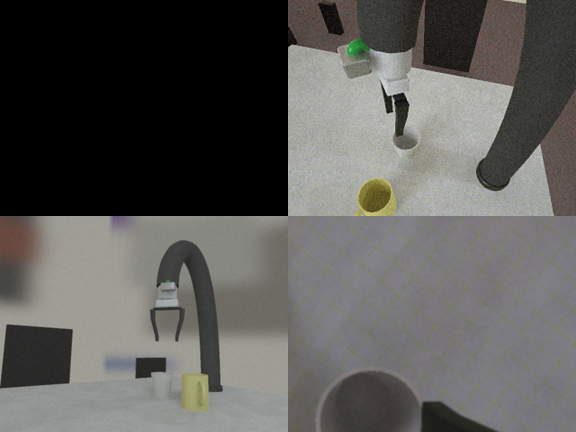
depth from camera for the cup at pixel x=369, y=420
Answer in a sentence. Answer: The cup at pixel x=369, y=420 appears at a camera distance of 33.5cm.
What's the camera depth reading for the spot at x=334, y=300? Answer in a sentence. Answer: The distance between the lens and the spot at x=334, y=300 is 33.0cm.
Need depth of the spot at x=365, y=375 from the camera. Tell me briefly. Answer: The spot at x=365, y=375 sits 33.3cm from the camera.
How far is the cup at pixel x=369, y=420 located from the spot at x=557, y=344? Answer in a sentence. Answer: Measured point to point, the cup at pixel x=369, y=420 and the spot at x=557, y=344 are 17.8cm apart.
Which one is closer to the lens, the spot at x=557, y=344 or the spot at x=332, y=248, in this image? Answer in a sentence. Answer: Of the spot at x=332, y=248 and the spot at x=557, y=344, the one nearer the lens is the spot at x=332, y=248.
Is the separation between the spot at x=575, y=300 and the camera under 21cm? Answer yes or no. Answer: No
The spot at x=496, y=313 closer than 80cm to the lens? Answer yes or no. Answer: Yes
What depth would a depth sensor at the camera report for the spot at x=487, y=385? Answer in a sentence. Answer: The range from the camera to the spot at x=487, y=385 is 36.5cm.
